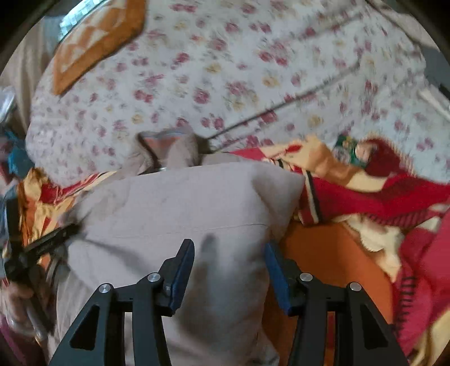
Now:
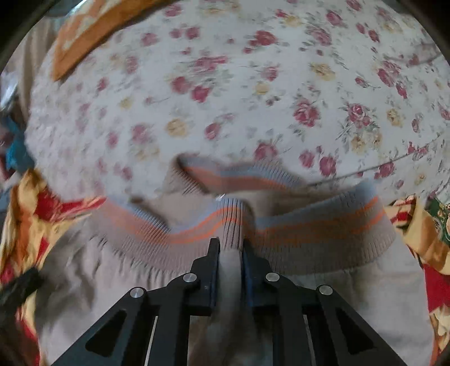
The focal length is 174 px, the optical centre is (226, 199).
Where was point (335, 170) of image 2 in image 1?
[223, 124]
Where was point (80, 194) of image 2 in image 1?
[78, 176]
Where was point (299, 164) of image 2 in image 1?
[201, 126]
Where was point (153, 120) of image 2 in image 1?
[125, 117]
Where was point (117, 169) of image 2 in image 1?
[105, 150]
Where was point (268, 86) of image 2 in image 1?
[181, 87]
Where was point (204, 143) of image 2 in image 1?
[151, 125]
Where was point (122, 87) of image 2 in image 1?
[107, 99]
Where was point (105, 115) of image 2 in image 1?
[96, 117]
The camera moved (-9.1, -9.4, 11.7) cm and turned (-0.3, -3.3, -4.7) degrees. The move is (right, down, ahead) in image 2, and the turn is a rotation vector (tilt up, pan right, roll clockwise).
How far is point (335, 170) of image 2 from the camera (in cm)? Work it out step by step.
In image 1: (223, 124)
Lens distortion: too large to triangulate
Estimated depth ≈ 15.4 cm
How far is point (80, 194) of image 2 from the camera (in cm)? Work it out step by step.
In image 1: (78, 176)
Lens distortion: too large to triangulate
Estimated depth ≈ 29.2 cm
